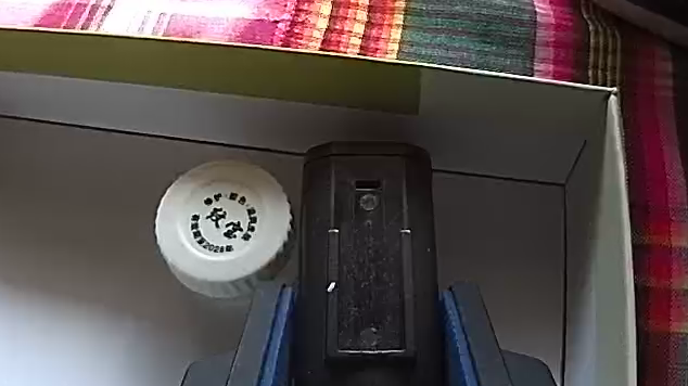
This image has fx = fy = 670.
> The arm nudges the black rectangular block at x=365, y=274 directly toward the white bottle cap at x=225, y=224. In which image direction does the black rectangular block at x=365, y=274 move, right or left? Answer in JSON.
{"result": "left"}
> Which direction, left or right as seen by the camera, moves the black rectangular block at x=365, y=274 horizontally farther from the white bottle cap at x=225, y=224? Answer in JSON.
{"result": "right"}
